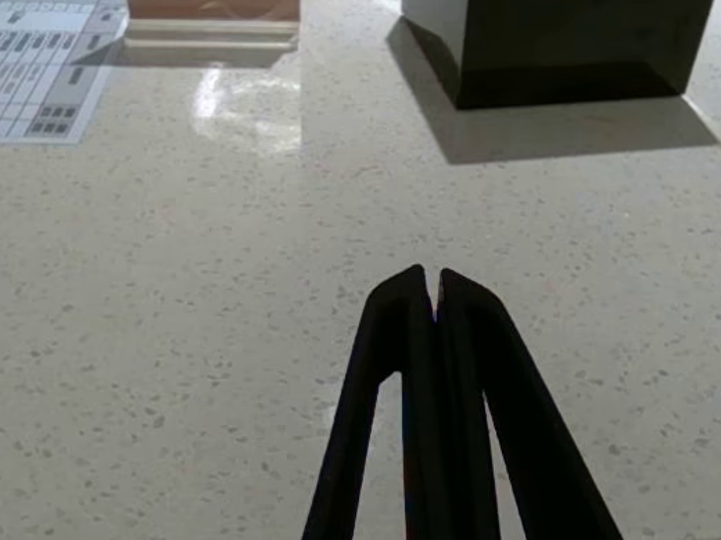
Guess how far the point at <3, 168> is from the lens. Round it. 43cm.
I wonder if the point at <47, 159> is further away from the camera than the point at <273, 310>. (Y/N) Y.
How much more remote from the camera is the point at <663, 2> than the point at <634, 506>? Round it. 19cm.
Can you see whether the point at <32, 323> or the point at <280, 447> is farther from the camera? The point at <32, 323>.
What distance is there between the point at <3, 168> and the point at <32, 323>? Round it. 12cm.
